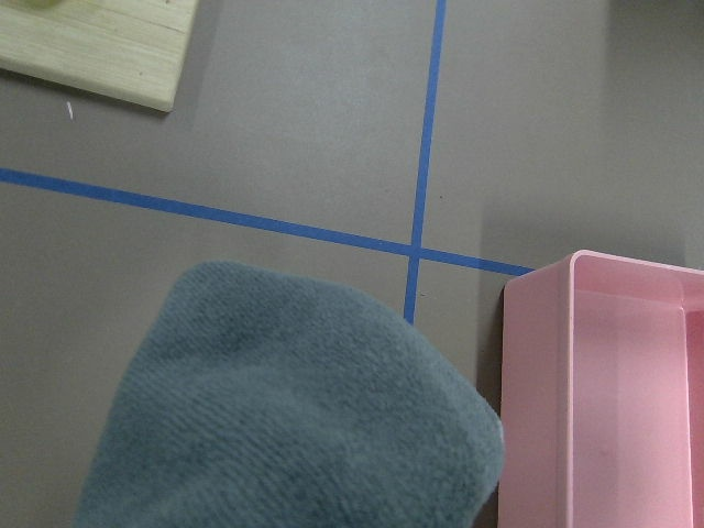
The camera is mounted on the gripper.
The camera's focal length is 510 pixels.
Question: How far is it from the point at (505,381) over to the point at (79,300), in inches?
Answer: 13.9 inches

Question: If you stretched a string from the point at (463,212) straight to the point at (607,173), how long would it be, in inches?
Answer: 7.3 inches

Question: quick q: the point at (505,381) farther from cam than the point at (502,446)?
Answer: Yes

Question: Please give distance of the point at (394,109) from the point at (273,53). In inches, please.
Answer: 4.7 inches

